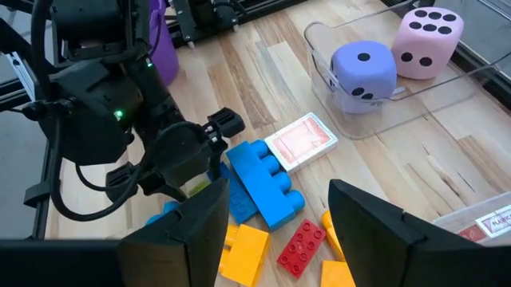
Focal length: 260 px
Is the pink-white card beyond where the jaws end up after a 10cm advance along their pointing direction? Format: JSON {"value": true}
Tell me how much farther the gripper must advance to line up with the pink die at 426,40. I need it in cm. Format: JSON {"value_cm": 30.4}
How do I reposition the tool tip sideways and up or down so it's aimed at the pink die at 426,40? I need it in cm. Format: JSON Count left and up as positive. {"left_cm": -23.5, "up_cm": 6.6}
